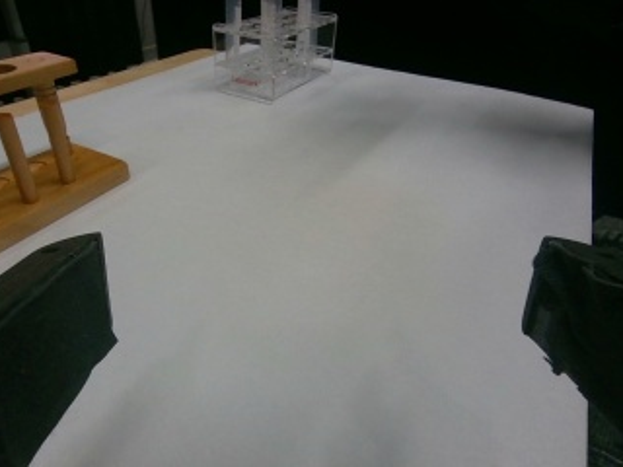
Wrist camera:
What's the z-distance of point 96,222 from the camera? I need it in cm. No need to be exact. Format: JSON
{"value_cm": 27}

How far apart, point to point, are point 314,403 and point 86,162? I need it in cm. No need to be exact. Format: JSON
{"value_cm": 25}

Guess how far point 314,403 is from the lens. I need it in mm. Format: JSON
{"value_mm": 182}

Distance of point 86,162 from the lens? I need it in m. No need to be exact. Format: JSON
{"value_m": 0.31}

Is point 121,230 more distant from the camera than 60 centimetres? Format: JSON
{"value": false}

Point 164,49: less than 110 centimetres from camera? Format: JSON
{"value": false}

